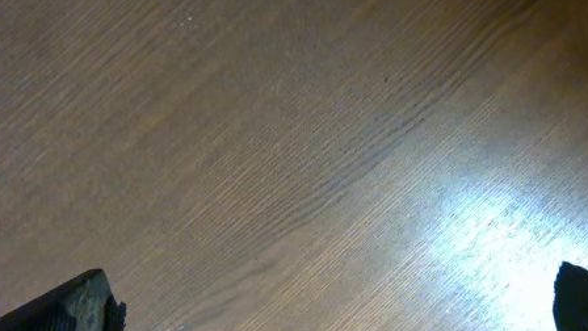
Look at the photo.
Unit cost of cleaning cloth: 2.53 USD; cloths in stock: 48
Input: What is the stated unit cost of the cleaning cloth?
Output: The stated unit cost of the cleaning cloth is 2.53 USD.
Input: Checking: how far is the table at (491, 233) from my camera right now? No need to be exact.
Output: About 34cm.
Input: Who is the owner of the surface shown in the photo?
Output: The photo does not show who owns the surface, so I cannot tell.
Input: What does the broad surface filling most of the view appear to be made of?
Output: Wood or a wood-like material
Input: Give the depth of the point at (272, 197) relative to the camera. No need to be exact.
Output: About 32cm.
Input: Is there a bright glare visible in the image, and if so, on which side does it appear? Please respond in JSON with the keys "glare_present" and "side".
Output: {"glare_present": true, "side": "right"}
